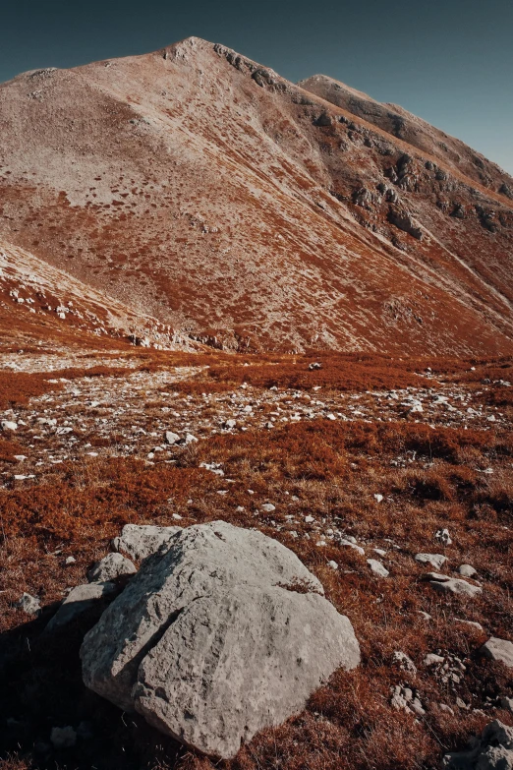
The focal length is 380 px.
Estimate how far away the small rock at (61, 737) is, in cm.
462.9
